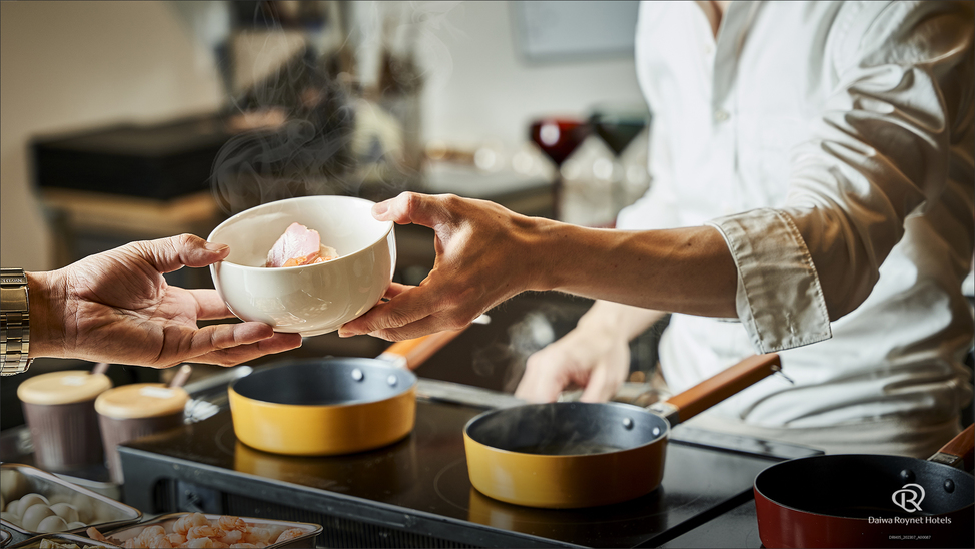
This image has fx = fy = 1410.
Along the camera's viewing axis, the yellow saucepan located at (587,444) is 3.9 ft out.
Edge to edge, the cream lidded container located at (64,418) spans 0.3 ft.
The real-world width of the white ceramic bowl is close to 0.4 ft.
